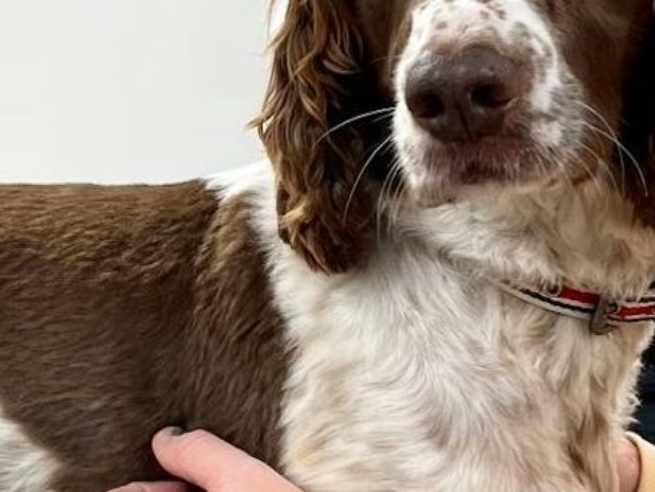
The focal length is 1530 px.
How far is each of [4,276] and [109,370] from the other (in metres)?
0.12

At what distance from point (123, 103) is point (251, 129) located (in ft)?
6.68

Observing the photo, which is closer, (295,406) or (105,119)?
(295,406)

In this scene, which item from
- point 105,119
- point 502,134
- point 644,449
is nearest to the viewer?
point 502,134

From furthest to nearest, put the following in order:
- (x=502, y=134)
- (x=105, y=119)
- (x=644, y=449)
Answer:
(x=105, y=119) → (x=644, y=449) → (x=502, y=134)

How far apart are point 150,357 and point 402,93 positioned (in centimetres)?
33

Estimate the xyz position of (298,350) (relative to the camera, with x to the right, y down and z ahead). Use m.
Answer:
(-0.02, 0.09, 1.27)

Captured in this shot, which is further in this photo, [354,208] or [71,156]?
[71,156]

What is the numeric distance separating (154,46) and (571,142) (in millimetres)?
2275

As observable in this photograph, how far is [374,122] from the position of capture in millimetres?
1322

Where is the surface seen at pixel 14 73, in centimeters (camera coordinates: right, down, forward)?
(-70, -39, 336)

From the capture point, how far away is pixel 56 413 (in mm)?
1282

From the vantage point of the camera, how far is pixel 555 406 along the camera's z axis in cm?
126

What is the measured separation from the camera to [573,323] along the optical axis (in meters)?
1.26

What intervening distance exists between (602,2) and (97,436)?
1.78 feet

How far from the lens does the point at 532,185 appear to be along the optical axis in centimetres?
115

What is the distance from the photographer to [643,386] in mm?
2851

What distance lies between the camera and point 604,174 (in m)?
1.24

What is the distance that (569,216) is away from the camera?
1252mm

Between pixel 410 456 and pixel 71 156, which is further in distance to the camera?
pixel 71 156

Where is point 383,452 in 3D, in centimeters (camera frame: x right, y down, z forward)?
(4, 16, 123)

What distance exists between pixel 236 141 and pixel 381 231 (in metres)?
2.10

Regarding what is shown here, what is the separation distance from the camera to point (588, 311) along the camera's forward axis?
1.27 meters
